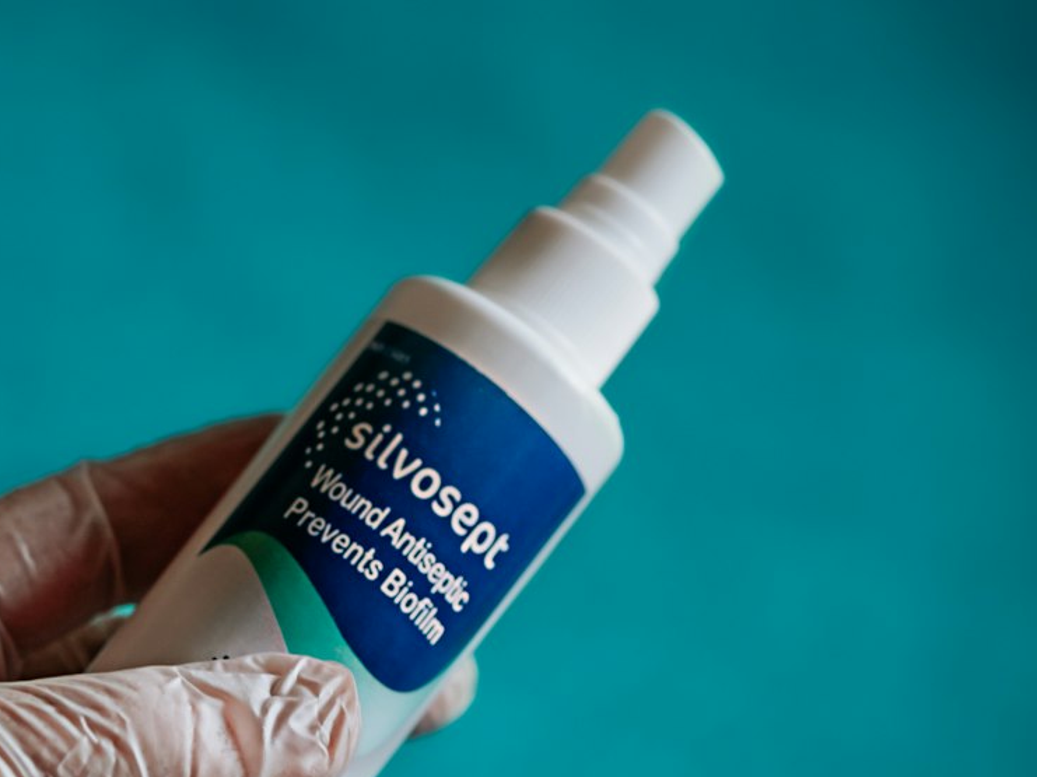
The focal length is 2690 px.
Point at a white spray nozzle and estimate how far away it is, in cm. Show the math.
Position in the image: (608, 244)
Edges: (539, 326), (694, 133)
Size in the image = √((694 − 539)² + (326 − 133)²) = 248 px
Actual size ≈ 3.7 cm
Depth = focal length × actual size ÷ size in the image = 2690 × 3.7 ÷ 248 = 40.1 cm
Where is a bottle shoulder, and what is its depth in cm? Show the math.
Position in the image: (512, 367)
Edges: (400, 279), (622, 457)
Size in the image = √((622 − 400)² + (457 − 279)²) = 285 px
Actual size ≈ 4.1 cm
Depth = focal length × actual size ÷ size in the image = 2690 × 4.1 ÷ 285 = 38.7 cm
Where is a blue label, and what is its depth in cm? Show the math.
Position in the image: (405, 510)
Edges: (315, 651), (490, 378)
Size in the image = √((490 − 315)² + (651 − 378)²) = 324 px
Actual size ≈ 4.6 cm
Depth = focal length × actual size ÷ size in the image = 2690 × 4.6 ÷ 324 = 38.2 cm
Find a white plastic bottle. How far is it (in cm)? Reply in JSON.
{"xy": [356, 578], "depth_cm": 38.2}
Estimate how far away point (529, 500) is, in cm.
38.5
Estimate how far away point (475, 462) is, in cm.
38.1
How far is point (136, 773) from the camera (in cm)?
37.0
